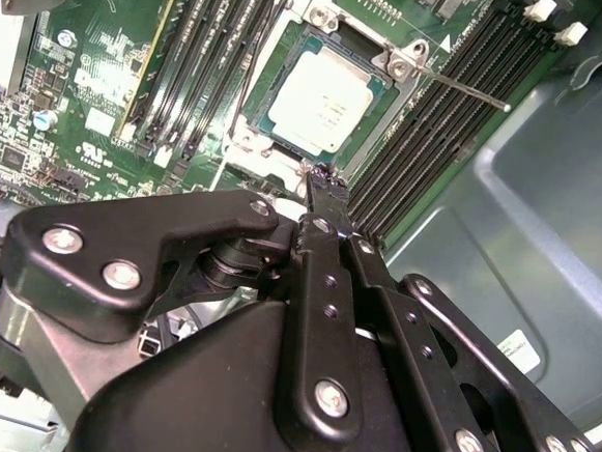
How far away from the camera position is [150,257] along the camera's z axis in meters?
0.076

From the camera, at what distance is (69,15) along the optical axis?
18.5 centimetres

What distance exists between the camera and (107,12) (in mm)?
185

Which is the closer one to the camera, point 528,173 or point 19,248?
point 19,248

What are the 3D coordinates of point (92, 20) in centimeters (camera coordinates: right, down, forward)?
(-9.8, -9.7, 18.6)

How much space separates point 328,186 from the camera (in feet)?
0.525

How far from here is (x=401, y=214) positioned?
249 mm

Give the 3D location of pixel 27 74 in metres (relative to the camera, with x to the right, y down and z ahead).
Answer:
(-0.137, -0.076, 0.198)

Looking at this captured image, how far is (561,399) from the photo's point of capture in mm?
138

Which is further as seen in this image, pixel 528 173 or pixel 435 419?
pixel 528 173

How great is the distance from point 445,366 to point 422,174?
0.165m

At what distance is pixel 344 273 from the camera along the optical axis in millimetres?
104

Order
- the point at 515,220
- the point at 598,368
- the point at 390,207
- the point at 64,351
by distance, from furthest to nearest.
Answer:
1. the point at 390,207
2. the point at 515,220
3. the point at 598,368
4. the point at 64,351

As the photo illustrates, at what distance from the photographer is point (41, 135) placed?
0.215 metres

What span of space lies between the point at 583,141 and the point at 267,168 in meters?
0.146

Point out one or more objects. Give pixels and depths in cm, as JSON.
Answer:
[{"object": "cpu", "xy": [321, 103], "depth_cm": 20.4}]

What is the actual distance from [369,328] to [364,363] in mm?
16

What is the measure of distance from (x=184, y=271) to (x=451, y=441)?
0.219 feet
